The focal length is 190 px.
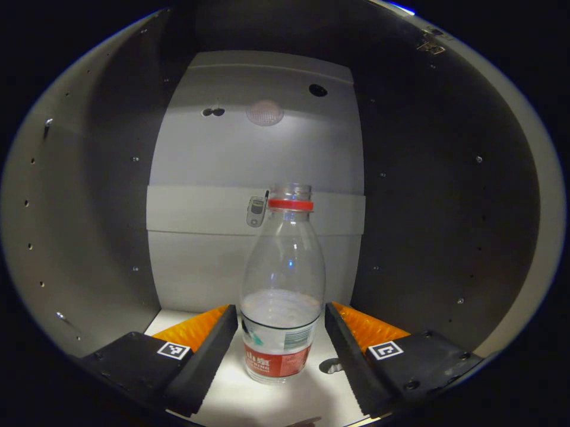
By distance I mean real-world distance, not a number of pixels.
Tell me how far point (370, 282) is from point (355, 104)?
38.3 centimetres

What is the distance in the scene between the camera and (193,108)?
0.242 metres

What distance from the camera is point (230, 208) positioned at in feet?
0.848

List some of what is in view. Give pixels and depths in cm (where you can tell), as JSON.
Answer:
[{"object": "back panel", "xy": [259, 155], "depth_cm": 27.0}, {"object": "pale cabinet floor", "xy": [282, 397]}, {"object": "clear plastic bottle", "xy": [282, 290]}]

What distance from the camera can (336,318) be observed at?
0.118m

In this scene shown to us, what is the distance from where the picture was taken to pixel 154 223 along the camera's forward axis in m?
0.237

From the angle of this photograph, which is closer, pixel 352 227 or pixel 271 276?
pixel 271 276

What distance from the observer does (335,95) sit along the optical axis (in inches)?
11.53

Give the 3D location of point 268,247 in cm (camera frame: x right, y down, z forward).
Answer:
(-1.1, 2.6, 12.6)

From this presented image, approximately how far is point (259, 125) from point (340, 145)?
0.141 m

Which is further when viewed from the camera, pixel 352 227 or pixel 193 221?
pixel 352 227

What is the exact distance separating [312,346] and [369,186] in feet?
1.012

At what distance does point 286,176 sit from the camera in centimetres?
28.0

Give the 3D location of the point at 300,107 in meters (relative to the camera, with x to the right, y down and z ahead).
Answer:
(0.027, -0.207, 0.280)

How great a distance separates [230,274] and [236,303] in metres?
0.065

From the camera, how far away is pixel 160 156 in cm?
23.7

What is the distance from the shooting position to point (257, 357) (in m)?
0.119

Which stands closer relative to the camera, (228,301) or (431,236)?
(431,236)
